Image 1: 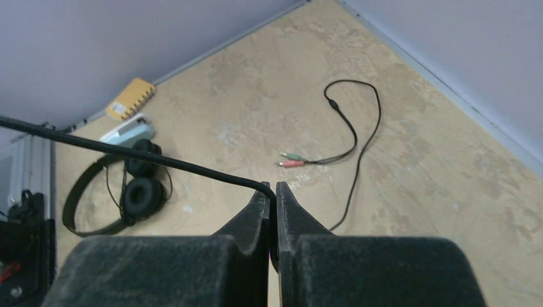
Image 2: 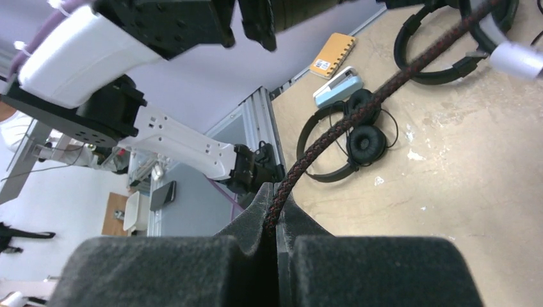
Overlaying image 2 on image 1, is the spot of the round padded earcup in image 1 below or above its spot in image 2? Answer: Below
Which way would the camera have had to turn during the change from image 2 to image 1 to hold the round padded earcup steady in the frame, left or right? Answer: Left
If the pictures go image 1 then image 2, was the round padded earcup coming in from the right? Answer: No
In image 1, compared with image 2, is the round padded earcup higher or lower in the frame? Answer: Lower
